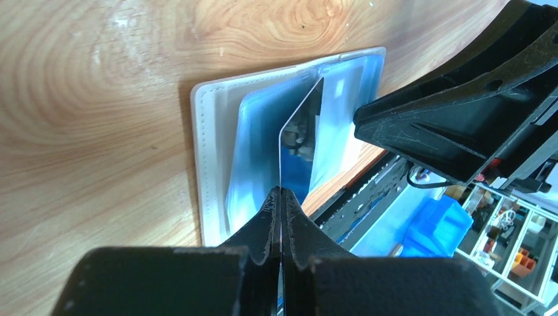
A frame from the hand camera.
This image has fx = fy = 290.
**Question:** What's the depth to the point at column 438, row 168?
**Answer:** Roughly 19 centimeters

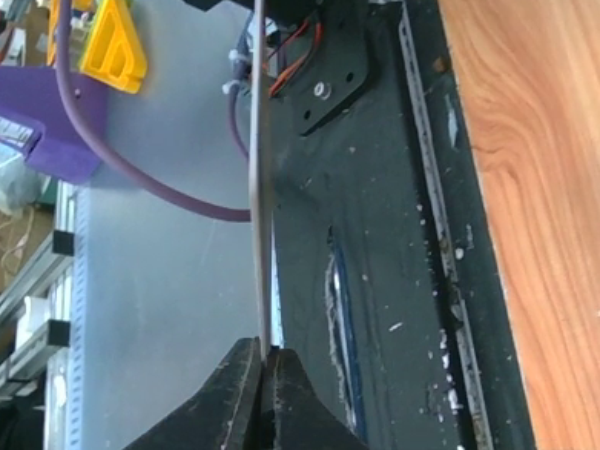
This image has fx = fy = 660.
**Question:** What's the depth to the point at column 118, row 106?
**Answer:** Roughly 74 centimeters

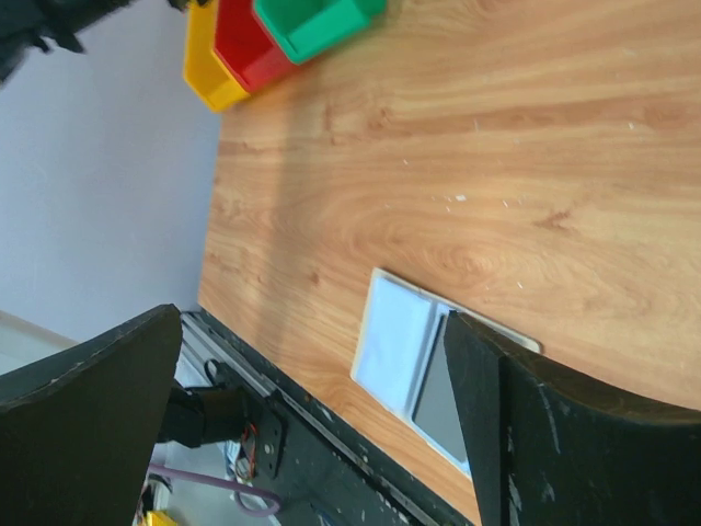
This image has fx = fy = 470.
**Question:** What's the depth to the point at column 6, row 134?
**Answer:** Roughly 63 centimeters

